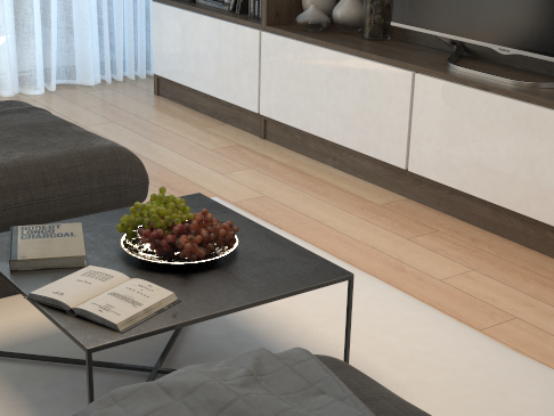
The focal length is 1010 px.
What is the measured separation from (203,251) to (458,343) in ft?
2.73

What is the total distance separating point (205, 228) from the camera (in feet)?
8.14

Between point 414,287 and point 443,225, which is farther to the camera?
point 443,225

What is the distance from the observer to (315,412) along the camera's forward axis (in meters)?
1.61

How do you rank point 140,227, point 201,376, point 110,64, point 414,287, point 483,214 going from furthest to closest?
point 110,64, point 483,214, point 414,287, point 140,227, point 201,376

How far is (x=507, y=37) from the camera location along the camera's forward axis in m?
3.66

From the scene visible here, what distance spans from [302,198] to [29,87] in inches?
82.1

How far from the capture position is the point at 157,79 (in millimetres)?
5454

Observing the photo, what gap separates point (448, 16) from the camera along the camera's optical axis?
3.87 meters

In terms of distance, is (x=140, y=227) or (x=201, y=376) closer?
(x=201, y=376)

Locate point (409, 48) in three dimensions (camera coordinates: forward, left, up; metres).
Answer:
(4.13, -0.54, 0.65)

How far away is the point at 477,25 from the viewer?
376 cm

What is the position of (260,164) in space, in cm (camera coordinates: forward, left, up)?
(436, 7, 19)

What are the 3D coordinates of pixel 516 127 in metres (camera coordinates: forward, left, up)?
(3.44, -0.81, 0.27)

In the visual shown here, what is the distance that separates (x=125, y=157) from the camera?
3125 millimetres

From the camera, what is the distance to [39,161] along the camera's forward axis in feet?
9.78

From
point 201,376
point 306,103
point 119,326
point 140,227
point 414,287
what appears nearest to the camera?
point 201,376

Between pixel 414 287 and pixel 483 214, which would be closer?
pixel 414 287

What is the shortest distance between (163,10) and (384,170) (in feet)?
5.77

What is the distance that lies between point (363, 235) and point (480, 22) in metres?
0.91

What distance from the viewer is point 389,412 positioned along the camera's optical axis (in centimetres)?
169

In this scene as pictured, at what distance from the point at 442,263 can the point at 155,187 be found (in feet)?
4.14

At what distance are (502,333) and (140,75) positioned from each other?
11.2 ft
